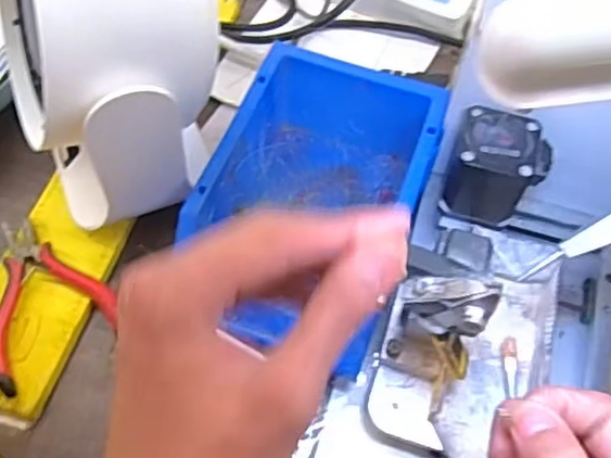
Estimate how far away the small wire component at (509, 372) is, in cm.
38.4
